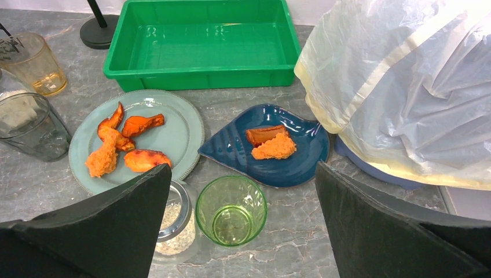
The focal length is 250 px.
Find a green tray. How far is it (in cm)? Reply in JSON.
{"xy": [190, 43], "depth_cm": 58.3}
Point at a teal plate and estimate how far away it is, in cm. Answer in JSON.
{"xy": [176, 138], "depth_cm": 43.3}
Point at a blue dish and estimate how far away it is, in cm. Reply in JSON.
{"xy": [280, 173], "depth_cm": 39.9}
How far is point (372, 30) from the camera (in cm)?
22.0
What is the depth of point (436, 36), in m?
0.189
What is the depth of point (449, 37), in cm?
18.5
